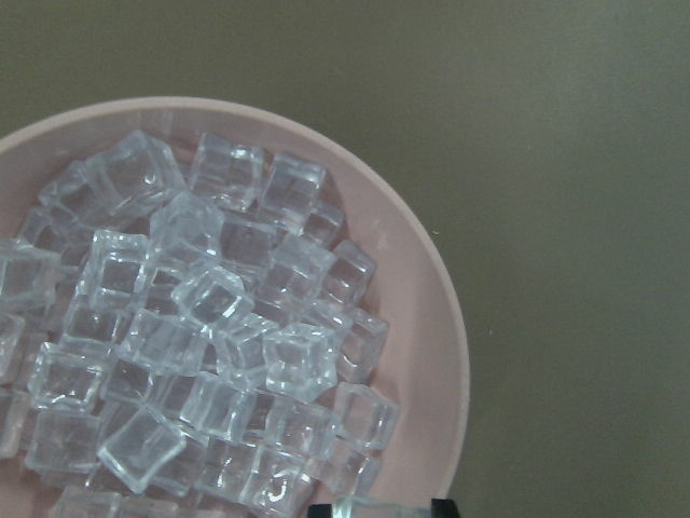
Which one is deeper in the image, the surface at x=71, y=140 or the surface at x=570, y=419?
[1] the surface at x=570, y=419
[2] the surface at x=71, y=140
[1]
